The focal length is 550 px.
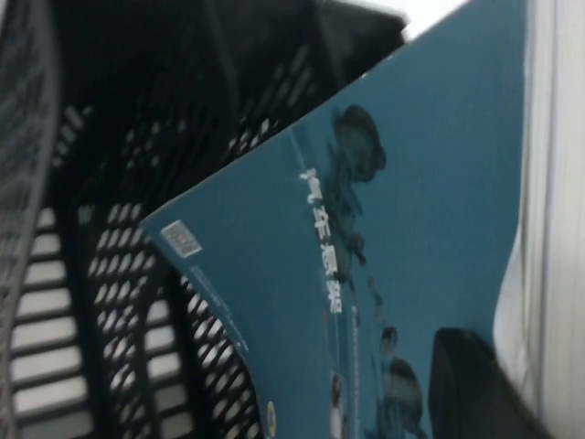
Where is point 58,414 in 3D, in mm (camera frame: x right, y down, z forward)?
(-173, 141, 417)

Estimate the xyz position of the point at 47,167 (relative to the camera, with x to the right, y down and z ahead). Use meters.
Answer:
(-0.103, -0.025, 0.238)

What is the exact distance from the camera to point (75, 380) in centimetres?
43.5

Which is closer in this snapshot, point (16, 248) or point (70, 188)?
point (16, 248)

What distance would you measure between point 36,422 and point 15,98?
258mm

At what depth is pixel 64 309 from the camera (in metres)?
0.456

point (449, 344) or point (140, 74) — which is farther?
point (140, 74)

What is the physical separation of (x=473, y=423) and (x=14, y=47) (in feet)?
0.859

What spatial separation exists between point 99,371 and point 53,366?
34 mm

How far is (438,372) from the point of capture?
0.105 meters

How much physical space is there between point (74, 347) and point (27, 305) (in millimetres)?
50

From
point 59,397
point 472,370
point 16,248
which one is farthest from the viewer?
point 59,397

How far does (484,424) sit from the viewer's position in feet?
0.252

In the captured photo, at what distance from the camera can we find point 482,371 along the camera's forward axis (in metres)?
0.091

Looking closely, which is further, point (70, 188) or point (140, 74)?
point (70, 188)

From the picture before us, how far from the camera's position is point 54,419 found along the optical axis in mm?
414

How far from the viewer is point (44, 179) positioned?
0.242 metres

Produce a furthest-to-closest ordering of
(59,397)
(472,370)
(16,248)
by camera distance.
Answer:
(59,397), (16,248), (472,370)

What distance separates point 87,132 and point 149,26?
4.66 inches

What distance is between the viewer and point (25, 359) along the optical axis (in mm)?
424

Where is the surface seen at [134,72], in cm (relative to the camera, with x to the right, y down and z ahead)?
(-9.5, -9.5, 34.1)

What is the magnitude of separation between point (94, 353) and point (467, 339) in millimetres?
404

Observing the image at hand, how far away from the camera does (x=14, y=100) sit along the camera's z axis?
0.857 feet
